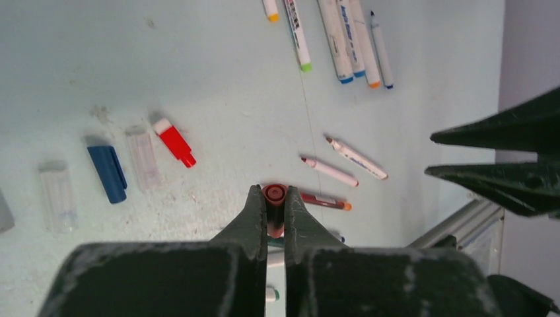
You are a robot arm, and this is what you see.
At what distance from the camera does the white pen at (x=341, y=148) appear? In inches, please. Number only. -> 11.9
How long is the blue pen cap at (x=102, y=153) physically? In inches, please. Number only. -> 1.6
